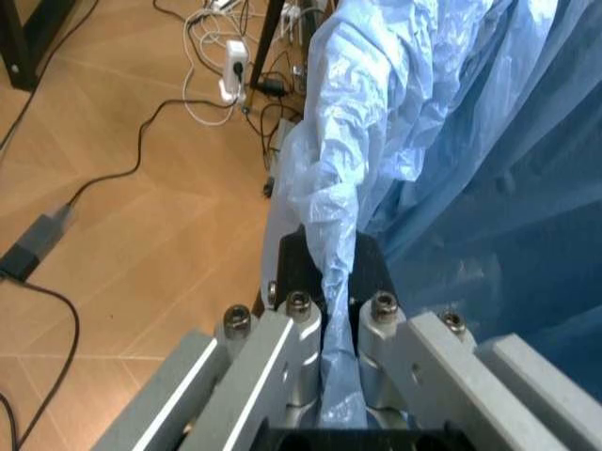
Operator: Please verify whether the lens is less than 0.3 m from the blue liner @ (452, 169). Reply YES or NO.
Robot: YES
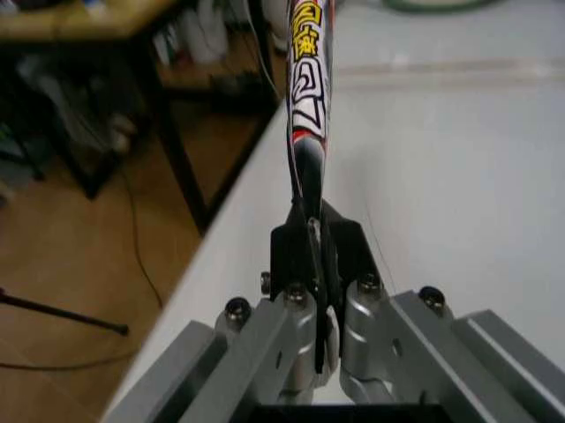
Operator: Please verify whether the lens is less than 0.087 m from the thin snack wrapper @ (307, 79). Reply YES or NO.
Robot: NO
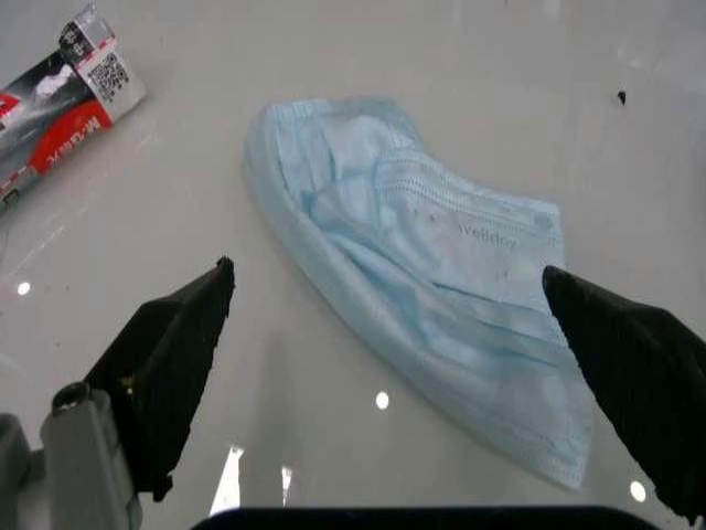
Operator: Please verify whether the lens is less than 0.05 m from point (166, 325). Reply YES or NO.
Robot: NO
